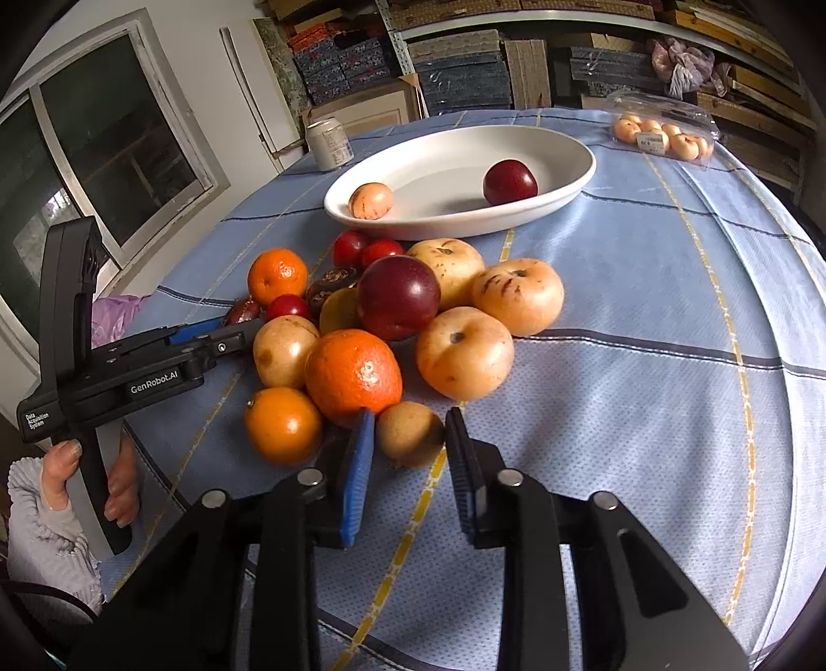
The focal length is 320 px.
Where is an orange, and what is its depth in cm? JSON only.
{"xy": [353, 373], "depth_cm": 12.5}
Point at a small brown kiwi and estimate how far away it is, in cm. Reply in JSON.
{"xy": [410, 436], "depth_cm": 11.5}
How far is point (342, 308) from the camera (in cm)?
16.2
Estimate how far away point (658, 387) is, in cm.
11.5
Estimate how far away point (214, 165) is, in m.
1.092
